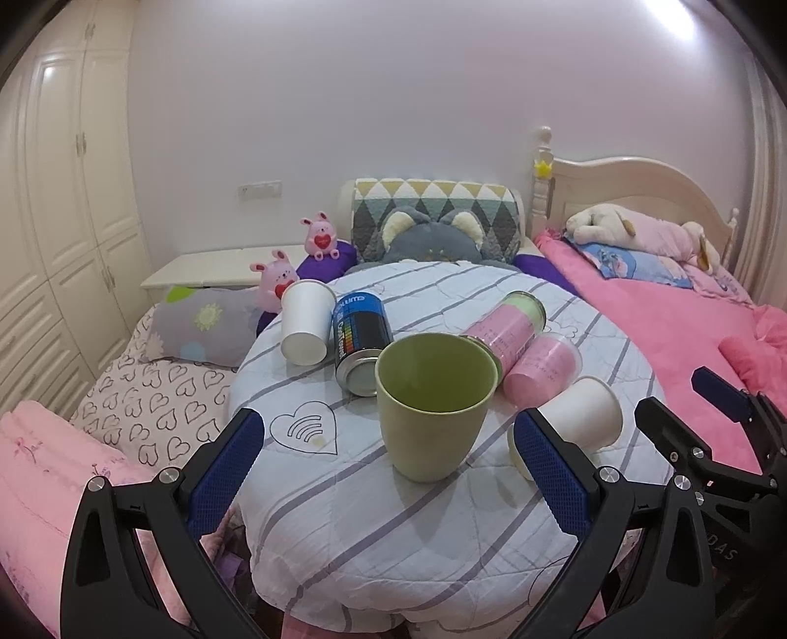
Of the two, the pink plastic cup located at (550, 364) and the white paper cup located at (307, 300), which is closest to the camera? the pink plastic cup
Quick check: width of the white paper cup located at (307, 300)? 57 millimeters
Depth of the pale green cup located at (436, 380) from the viewer? 229 millimeters
How far from the camera would you say the blue can located at (362, 329) is? 298 millimeters
